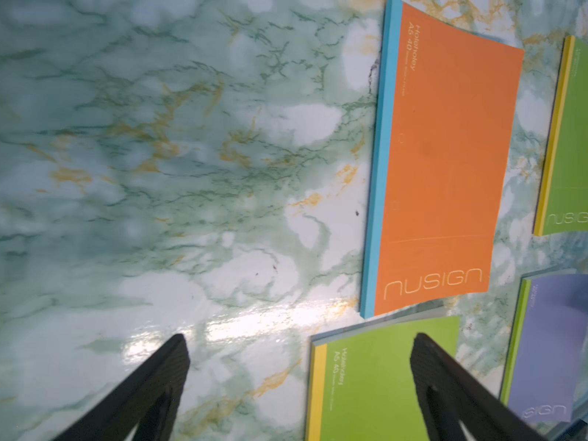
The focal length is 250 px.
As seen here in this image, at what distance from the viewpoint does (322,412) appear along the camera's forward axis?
0.645 feet

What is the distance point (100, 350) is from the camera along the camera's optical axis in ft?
0.41

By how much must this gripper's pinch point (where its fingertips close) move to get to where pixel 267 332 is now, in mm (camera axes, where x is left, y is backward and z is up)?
(17, -69, -23)

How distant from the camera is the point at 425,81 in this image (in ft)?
0.60

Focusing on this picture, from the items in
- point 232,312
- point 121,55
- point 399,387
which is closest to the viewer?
point 121,55

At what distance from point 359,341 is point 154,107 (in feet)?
0.67

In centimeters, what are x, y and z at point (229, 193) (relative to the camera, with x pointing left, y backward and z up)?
(3.6, -14.0, 1.5)

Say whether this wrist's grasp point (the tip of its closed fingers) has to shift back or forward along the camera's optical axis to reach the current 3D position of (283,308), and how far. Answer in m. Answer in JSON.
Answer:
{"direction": "forward", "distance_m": 0.071}

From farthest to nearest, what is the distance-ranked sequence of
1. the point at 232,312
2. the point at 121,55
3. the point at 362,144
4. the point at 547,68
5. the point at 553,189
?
the point at 553,189, the point at 547,68, the point at 362,144, the point at 232,312, the point at 121,55

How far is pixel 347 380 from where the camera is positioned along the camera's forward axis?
203 mm

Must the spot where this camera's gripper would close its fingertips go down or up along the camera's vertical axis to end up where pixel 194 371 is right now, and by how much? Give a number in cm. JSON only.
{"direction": "down", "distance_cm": 3.7}

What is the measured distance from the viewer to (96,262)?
11.9 cm

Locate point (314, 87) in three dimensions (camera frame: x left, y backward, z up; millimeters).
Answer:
(-13, -150, 78)

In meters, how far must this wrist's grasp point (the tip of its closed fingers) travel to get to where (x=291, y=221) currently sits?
0.08

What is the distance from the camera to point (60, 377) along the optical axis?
0.399ft

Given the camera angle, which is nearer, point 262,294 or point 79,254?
point 79,254

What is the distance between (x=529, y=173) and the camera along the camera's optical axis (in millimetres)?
282

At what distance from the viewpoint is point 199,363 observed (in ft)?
0.49

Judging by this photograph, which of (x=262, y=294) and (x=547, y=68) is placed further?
(x=547, y=68)

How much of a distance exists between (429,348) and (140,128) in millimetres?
148

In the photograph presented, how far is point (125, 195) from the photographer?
0.390ft

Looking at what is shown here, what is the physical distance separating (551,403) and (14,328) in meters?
0.68

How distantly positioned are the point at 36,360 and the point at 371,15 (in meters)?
0.26

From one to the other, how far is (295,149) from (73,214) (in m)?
0.12

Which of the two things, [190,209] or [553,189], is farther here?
[553,189]

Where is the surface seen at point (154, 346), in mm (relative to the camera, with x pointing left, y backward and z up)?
(76, -137, -64)

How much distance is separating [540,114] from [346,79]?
0.27m
